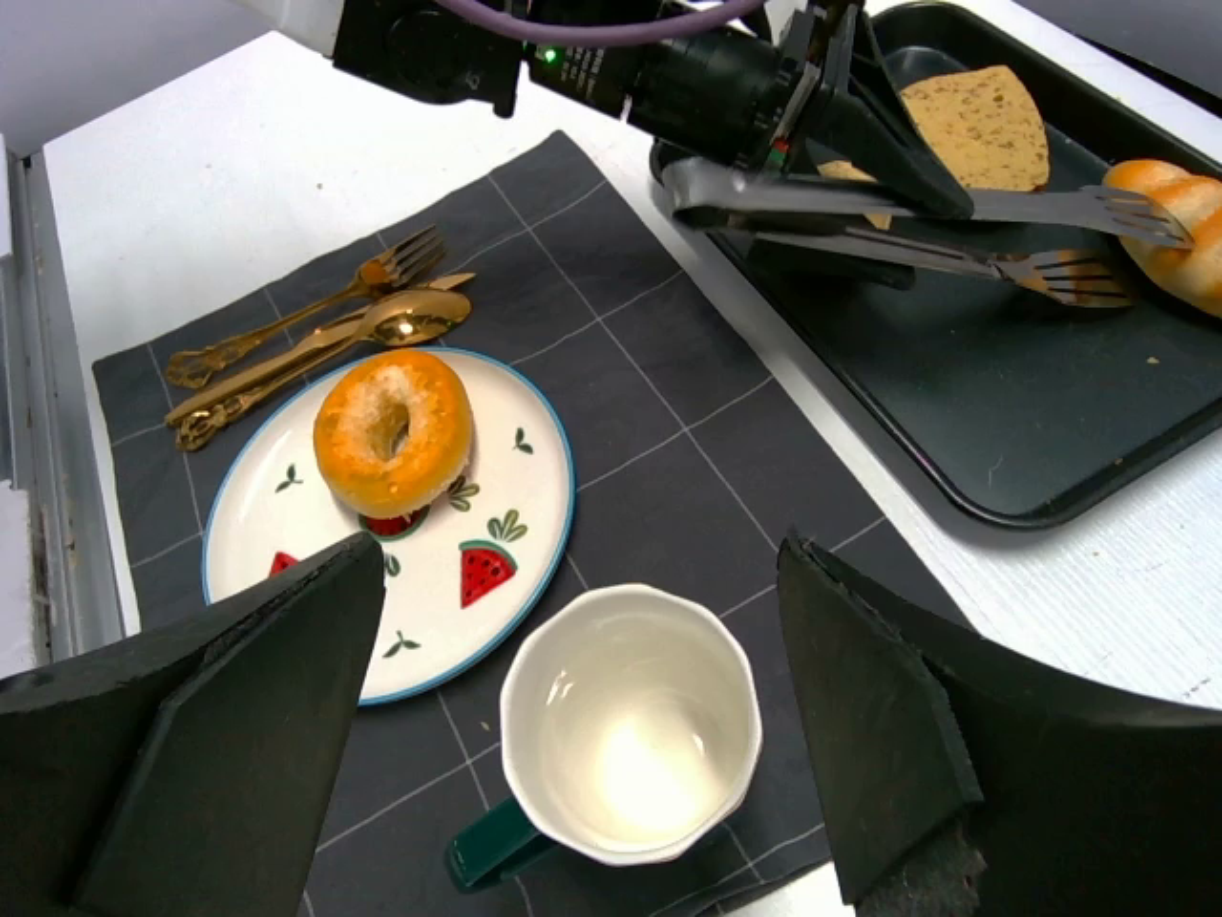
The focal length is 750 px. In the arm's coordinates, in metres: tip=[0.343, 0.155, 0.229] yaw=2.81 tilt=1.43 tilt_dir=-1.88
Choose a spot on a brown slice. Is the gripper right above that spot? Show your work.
Brown slice: at (978, 119)
Spot straight below the gripper: (662, 725)
Error right in the picture ≈ 0.198 m
Error up in the picture ≈ 0.345 m
Picture right, in the arm's axes = (cos(yaw), sin(yaw)) = (cos(2.81), sin(2.81)) = (-0.946, 0.326)
Picture up, in the arm's axes = (-sin(yaw), cos(yaw)) = (-0.326, -0.946)
Move = error right × picture right + error up × picture up = 0.198 × (-0.946, 0.326) + 0.345 × (-0.326, -0.946) = (-0.300, -0.262) m
Goal = tip + move = (0.343, 0.155) + (-0.300, -0.262) = (0.043, -0.107) m
Length of the move = √((-0.300)² + (-0.262)²) = 0.398 m
Lined up (within 0.02 m)? 0.398 ≥ 0.02, so no
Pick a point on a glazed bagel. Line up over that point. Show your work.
Glazed bagel: at (392, 428)
Spot straight below the gripper: (662, 725)
Error right in the picture ≈ -0.144 m
Error up in the picture ≈ 0.162 m
Picture right, in the arm's axes = (cos(yaw), sin(yaw)) = (cos(2.81), sin(2.81)) = (-0.946, 0.326)
Picture up, in the arm's axes = (-sin(yaw), cos(yaw)) = (-0.326, -0.946)
Move = error right × picture right + error up × picture up = -0.144 × (-0.946, 0.326) + 0.162 × (-0.326, -0.946) = (0.083, -0.200) m
Goal = tip + move = (0.343, 0.155) + (0.083, -0.200) = (0.426, -0.045) m
Length of the move = √(0.083² + (-0.200)²) = 0.217 m
Lined up already (within 0.02 m)? 0.217 ≥ 0.02, so no
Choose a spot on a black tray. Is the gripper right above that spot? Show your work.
Black tray: at (1033, 409)
Spot straight below the gripper: (662, 725)
Error right in the picture ≈ 0.189 m
Error up in the picture ≈ 0.156 m
Picture right, in the arm's axes = (cos(yaw), sin(yaw)) = (cos(2.81), sin(2.81)) = (-0.946, 0.326)
Picture up, in the arm's axes = (-sin(yaw), cos(yaw)) = (-0.326, -0.946)
Move = error right × picture right + error up × picture up = 0.189 × (-0.946, 0.326) + 0.156 × (-0.326, -0.946) = (-0.230, -0.086) m
Goal = tip + move = (0.343, 0.155) + (-0.230, -0.086) = (0.113, 0.069) m
Length of the move = √((-0.230)² + (-0.086)²) = 0.246 m
Lined up (within 0.02 m)? 0.246 ≥ 0.02, so no
